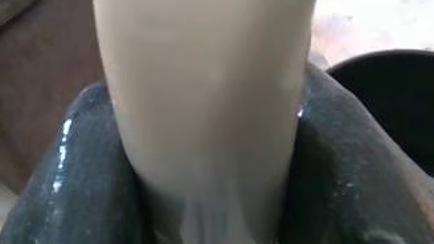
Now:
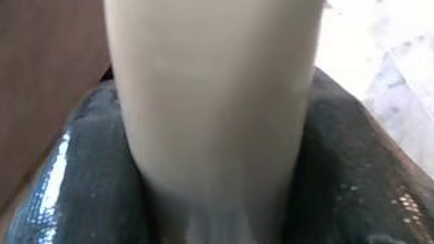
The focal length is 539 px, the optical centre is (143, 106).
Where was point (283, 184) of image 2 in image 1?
on the gripper
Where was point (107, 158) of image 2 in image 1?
on the gripper
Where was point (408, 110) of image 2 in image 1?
out of view
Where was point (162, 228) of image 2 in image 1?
on the gripper
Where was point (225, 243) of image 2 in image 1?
on the gripper
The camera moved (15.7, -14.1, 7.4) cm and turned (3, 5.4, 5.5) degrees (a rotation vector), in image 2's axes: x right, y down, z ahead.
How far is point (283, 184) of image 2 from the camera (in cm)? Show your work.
Same point in image 1: it moves with the camera, so can't triangulate
Depth ≈ 6.7 cm
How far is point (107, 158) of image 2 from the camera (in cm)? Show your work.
Same point in image 1: it moves with the camera, so can't triangulate
Depth ≈ 6.5 cm
